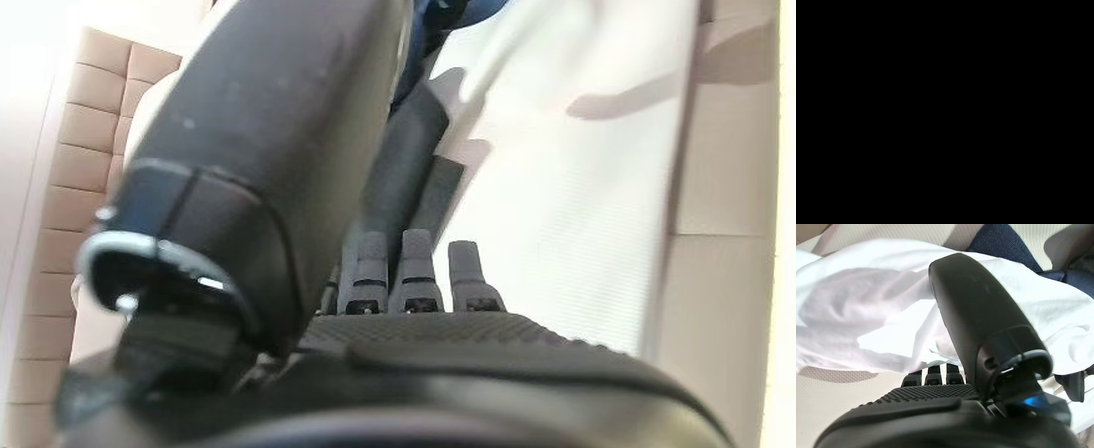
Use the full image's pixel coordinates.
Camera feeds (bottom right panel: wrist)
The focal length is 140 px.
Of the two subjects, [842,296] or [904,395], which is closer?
[904,395]

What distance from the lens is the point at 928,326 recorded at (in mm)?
128

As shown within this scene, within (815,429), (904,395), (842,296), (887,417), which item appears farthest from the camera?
(815,429)

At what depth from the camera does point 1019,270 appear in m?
0.136

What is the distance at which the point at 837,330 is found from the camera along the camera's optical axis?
0.133 m

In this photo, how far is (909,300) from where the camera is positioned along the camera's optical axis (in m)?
0.127

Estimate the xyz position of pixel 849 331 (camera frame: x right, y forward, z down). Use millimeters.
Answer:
(-86, 134, -2)

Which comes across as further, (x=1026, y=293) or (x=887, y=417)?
(x=1026, y=293)

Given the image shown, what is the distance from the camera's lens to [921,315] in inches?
5.07

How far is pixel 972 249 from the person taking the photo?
0.151 meters

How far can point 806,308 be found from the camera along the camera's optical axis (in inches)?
5.25

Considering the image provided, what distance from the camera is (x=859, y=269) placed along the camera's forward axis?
0.134 meters

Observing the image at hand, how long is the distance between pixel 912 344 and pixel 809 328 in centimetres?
10.0

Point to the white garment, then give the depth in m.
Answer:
(865,313), 0.129 m

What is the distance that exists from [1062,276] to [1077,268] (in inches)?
1.01

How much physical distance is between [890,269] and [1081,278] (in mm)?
216

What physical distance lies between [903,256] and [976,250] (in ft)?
0.252

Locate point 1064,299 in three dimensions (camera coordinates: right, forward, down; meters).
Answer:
(0.118, 0.137, -0.032)
